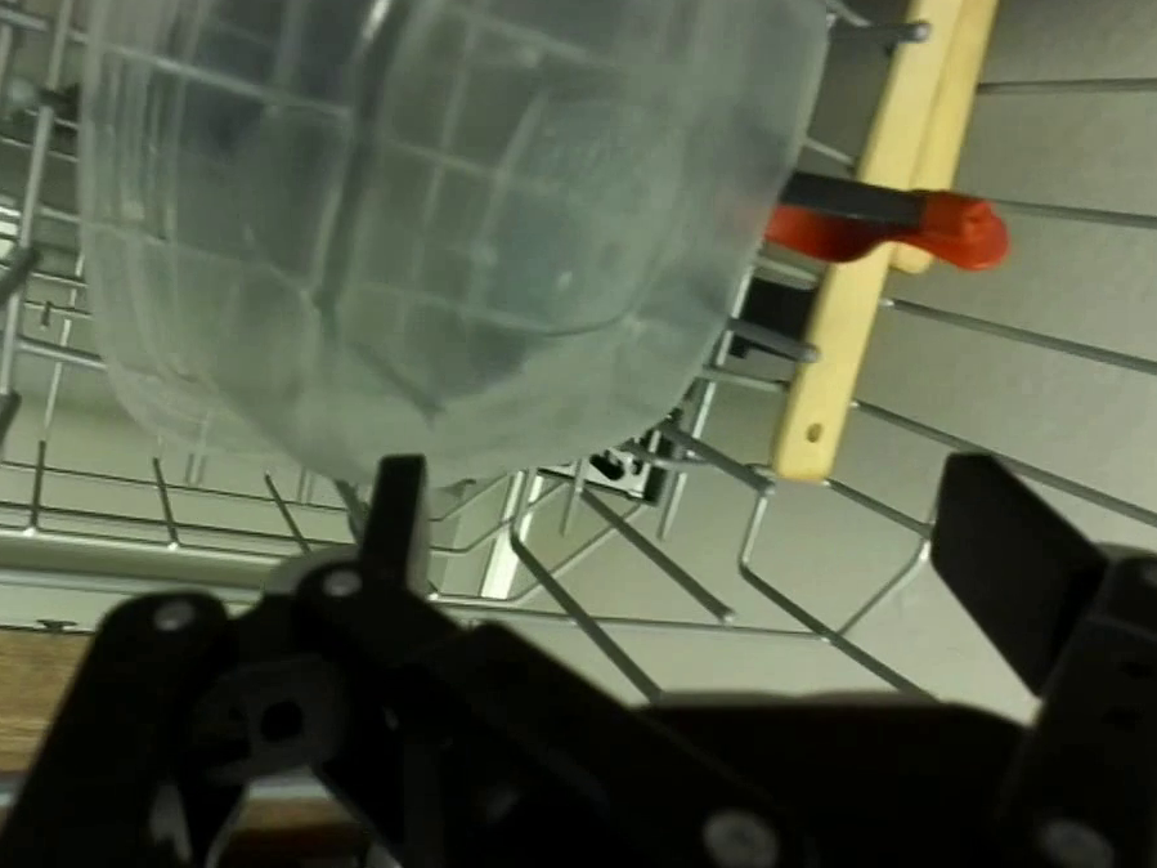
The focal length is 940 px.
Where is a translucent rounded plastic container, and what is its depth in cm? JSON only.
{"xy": [456, 224], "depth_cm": 19.4}
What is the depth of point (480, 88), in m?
0.183
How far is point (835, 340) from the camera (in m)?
0.329
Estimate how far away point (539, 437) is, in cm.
22.9
